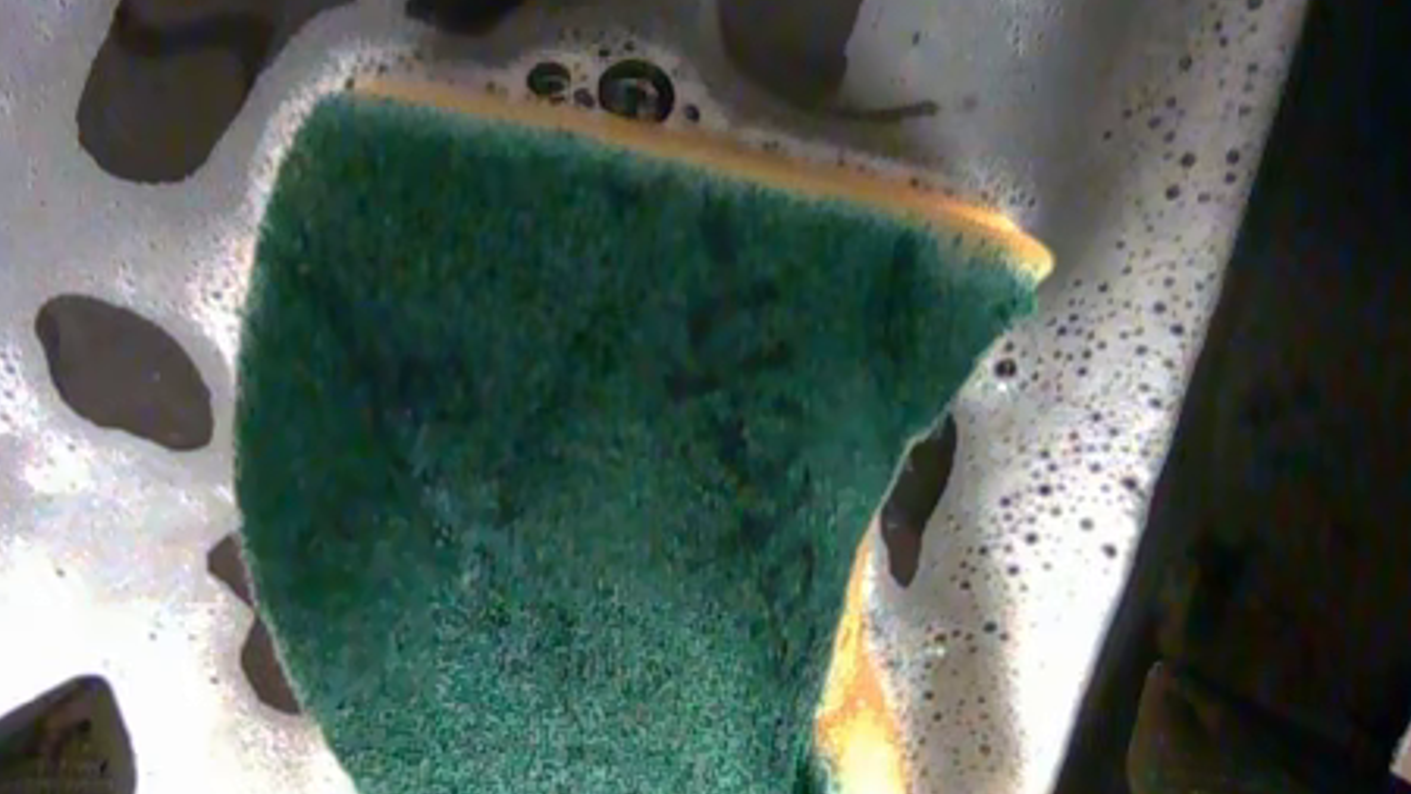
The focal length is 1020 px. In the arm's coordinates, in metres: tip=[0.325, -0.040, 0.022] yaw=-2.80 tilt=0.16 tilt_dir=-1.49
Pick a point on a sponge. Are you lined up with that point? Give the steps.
Sponge: pixel (578, 491)
Going straight down, the gripper lands at: (629, 726)
Error right in the image ≈ -0.005 m
Error up in the image ≈ 0.025 m
Image right, in the arm's axes = (cos(yaw), sin(yaw)) = (cos(-2.80), sin(-2.80)) = (-0.942, -0.335)
Image up, in the arm's axes = (-sin(yaw), cos(yaw)) = (0.335, -0.942)
Move = error right × image right + error up × image up = -0.005 × (-0.942, -0.335) + 0.025 × (0.335, -0.942) = (0.013, -0.022) m
New position = tip + move = (0.325, -0.040) + (0.013, -0.022) = (0.338, -0.062) m
Length of the move = √(0.013² + (-0.022)²) = 0.026 m
Lined up (within 0.02 m)? 0.026 ≥ 0.02, so no
